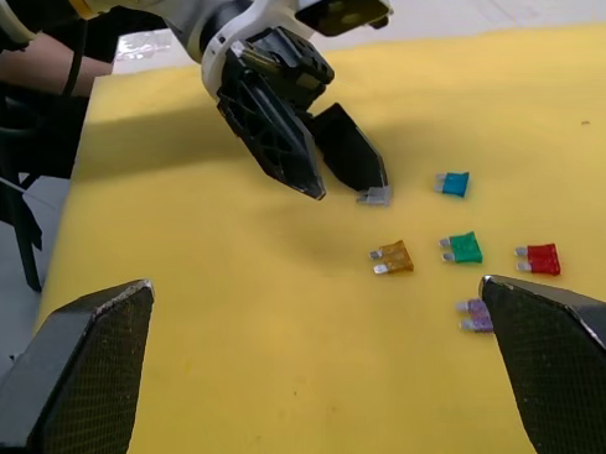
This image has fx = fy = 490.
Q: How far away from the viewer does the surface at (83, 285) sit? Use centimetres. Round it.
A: around 25 centimetres
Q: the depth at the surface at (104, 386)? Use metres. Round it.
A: around 0.07 metres
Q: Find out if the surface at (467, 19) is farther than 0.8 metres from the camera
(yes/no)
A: no
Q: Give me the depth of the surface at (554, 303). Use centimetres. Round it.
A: around 8 centimetres
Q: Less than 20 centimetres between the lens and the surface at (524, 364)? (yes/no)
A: yes
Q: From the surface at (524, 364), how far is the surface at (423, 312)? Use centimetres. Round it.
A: around 15 centimetres
